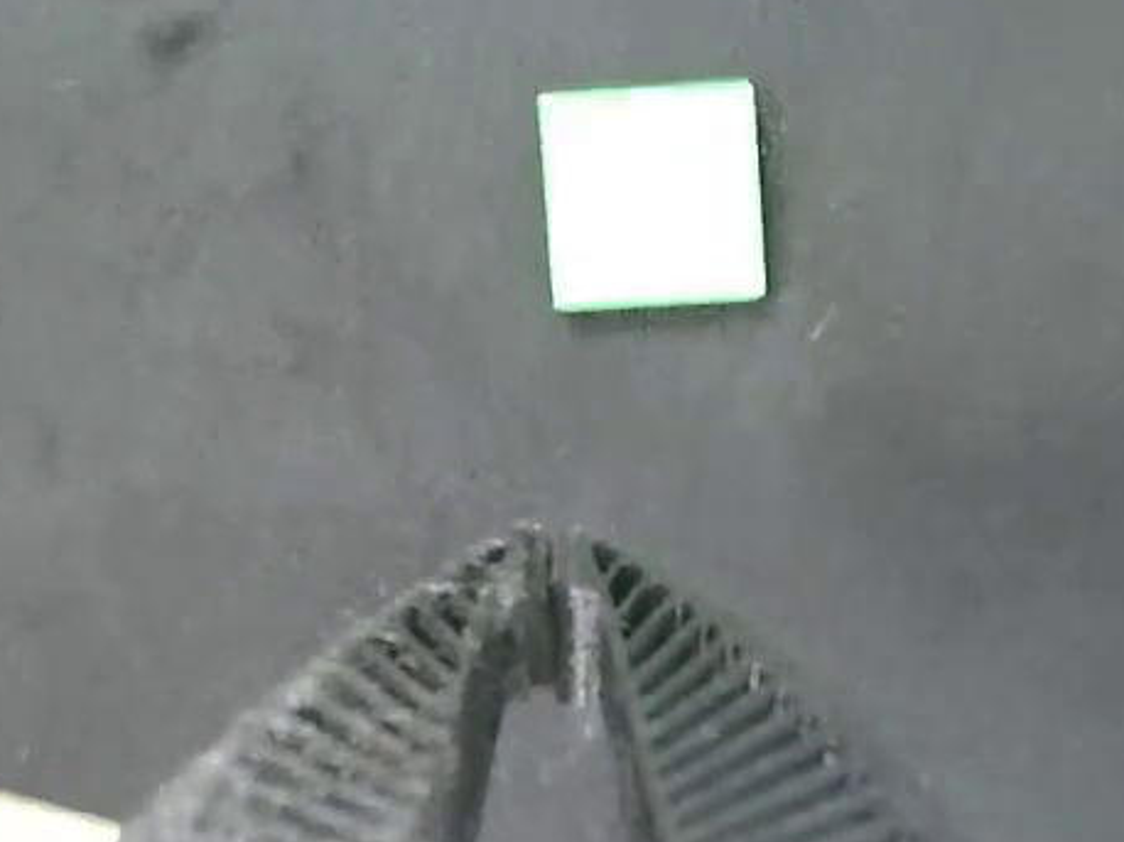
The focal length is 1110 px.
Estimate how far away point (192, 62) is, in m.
0.199
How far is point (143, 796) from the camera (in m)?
0.204
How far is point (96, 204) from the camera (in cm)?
20.0
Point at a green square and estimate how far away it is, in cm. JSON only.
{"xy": [654, 195], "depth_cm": 19.7}
